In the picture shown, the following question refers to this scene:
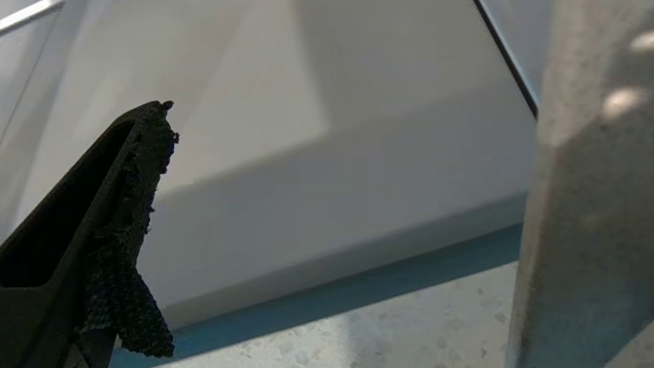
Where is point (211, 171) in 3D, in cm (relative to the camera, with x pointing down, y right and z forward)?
(-0.6, -5.4, 25.5)

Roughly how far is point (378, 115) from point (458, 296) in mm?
105

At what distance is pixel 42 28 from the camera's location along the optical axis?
17.57 inches

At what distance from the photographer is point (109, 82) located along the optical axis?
13.53 inches

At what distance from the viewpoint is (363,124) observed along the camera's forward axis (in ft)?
0.772

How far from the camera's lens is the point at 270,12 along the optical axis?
32.0cm

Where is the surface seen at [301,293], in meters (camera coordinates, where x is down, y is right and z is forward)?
(0.039, -0.009, 0.203)

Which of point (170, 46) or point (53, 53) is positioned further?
point (53, 53)

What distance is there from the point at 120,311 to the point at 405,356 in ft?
0.269

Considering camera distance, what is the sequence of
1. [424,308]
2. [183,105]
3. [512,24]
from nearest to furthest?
[424,308]
[512,24]
[183,105]

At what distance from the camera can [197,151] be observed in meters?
0.268

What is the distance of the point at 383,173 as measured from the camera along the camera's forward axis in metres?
0.215

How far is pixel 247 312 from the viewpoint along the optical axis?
20.7 centimetres

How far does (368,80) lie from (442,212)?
8.3 centimetres

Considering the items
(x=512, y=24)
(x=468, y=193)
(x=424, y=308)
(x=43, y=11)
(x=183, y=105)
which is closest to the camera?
(x=424, y=308)

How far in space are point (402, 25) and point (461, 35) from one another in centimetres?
3.3

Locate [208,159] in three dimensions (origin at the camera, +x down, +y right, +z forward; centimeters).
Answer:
(-1.2, -5.6, 26.1)

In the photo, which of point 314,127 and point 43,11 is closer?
point 314,127

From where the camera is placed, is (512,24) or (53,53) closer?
(512,24)

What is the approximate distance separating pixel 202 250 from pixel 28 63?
28.4 centimetres

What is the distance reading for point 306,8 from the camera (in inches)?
12.07

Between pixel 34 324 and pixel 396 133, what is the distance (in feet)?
0.567

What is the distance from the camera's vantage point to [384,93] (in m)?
0.241
